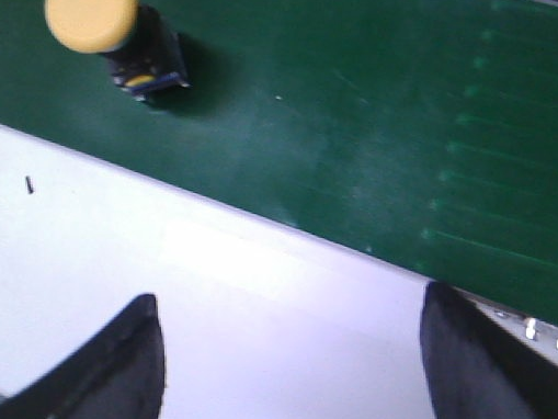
What's the distance to the spot at pixel (362,123) from the camera position, in centimetres? Reply in plain English.
Roughly 27.2 centimetres from the viewpoint.

Is the spot at pixel (282,113) nearer the camera than the spot at pixel (408,411), or is it the reverse? Reply in plain English.
The closer one is the spot at pixel (282,113).

How far is the spot at pixel (137,284) from where the picture was taken, in centimetres? Reply in plain English.
I'd say 35.5 centimetres.

Need depth of the spot at pixel (253,58) from the camera. (Unit: centimetres) Reply in plain English.
Its depth is about 28.4 centimetres.

Range to the spot at pixel (50,171), in centimetres? Reply in plain English.
37.1 centimetres.

Checking: how far is the spot at pixel (53,252) from my camera right now, in centimetres? Reply in plain English.
About 36.5 centimetres.

How far from the spot at pixel (253,58) is the spot at pixel (408,411), in centimetres? Reply in plain English.
I'd say 22.1 centimetres.

